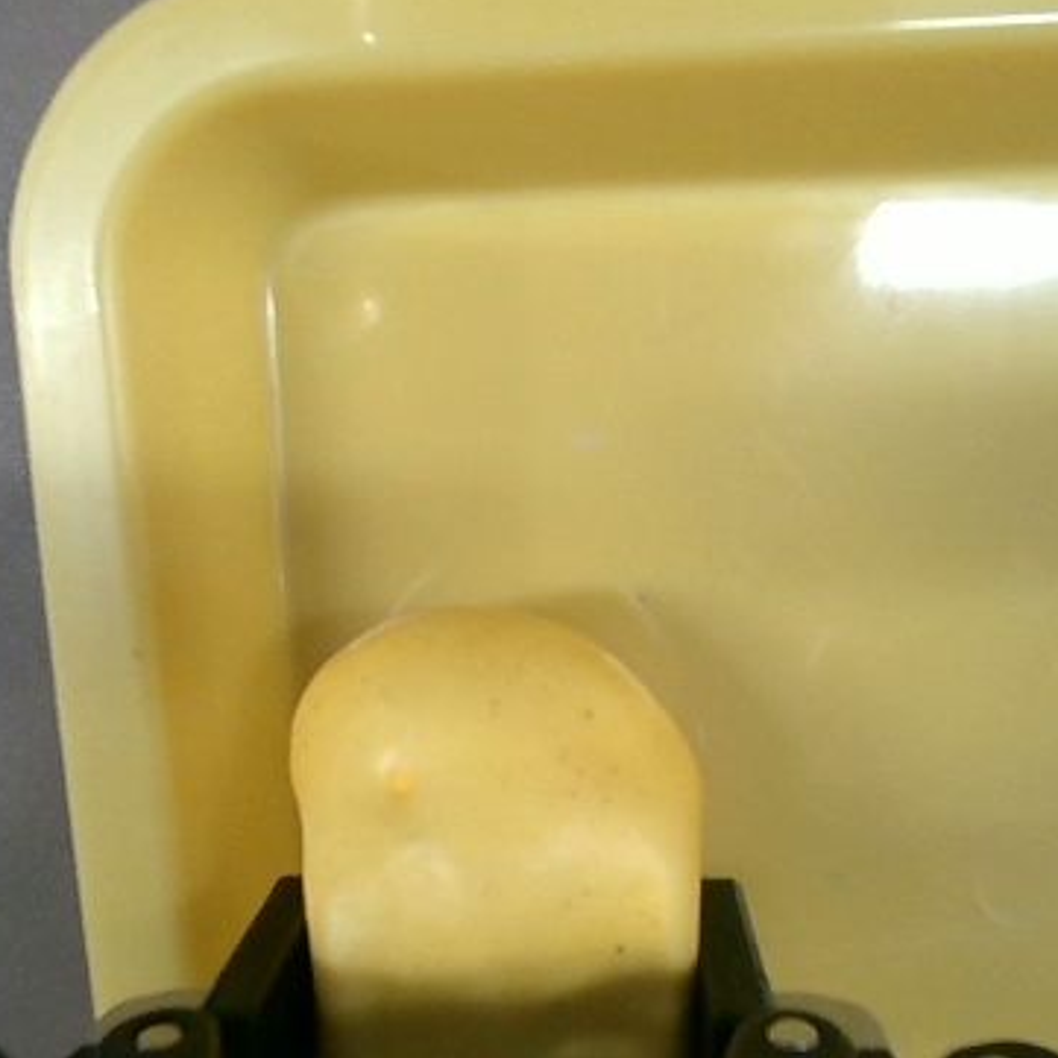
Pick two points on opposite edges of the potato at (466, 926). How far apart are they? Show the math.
Physical span ≈ 4.6 cm
Opposite edges: (309, 926), (698, 926)
Apparent span = 698 - 309 = 389 px
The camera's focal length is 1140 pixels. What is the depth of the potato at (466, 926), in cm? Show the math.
Depth = focal length · physical span / apparent span = 1140 · 4.6 / 389 = 13.5 cm
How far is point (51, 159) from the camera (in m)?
0.154
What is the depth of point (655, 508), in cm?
18.6
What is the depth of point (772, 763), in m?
0.189
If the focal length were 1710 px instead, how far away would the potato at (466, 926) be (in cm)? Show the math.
Depth = focal length · physical span / apparent span = 1710 · 4.6 / 389 = 20.2 cm
